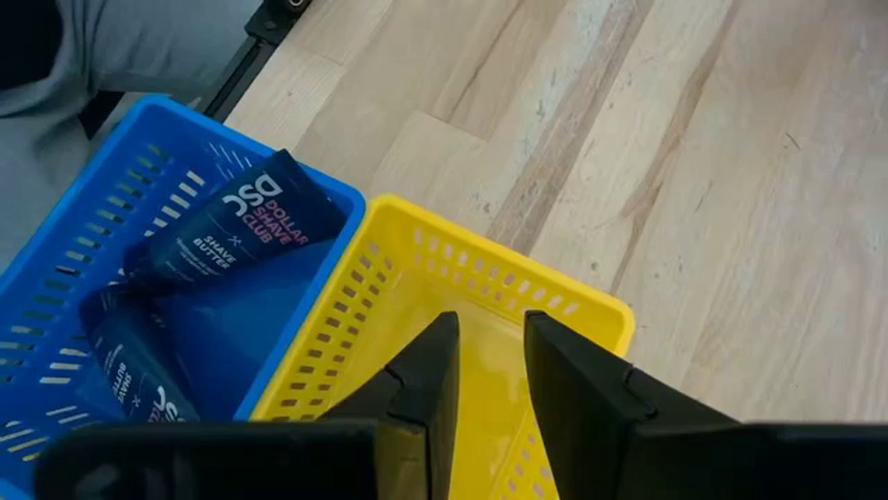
Q1. In the left-right direction, how far is the blue basket seen at [97, 209] from the fingers, in centimeters? Roughly is fine.
A1. Left: 16 cm.

Q2. The gripper tips — how far from the yellow basket seen at [458, 279], in centimeters? Roughly is fine.
A2. 10 cm.

Q3. distance from camera to the blue basket seen at [97, 209], in centimeters? Roughly is fine.
A3. 19 cm.

